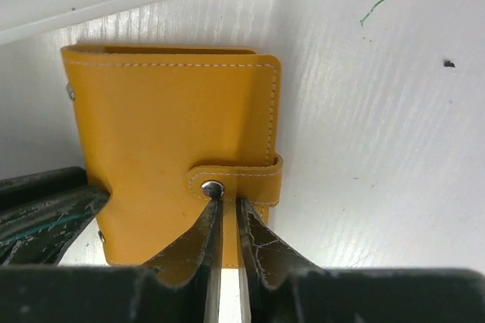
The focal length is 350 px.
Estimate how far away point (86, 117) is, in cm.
13.5
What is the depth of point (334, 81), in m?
0.135
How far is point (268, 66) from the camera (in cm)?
12.7
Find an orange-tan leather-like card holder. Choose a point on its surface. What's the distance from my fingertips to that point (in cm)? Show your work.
Where the fingertips would meet: pixel (228, 204), depth ≈ 15.0 cm
Orange-tan leather-like card holder: pixel (175, 104), depth ≈ 13.2 cm
Ahead = object depth - fingertip depth = 13.2 - 15.0 = -1.8 cm
Right of the fingertips ≈ -2.0 cm
Down from the fingertips ≈ -4.0 cm
Straight-line distance = sqrt(ahead^2 + right^2 + down^2) = sqrt((-1.8)^2 + (-2.0)^2 + (-4.0)^2) = 4.8 cm
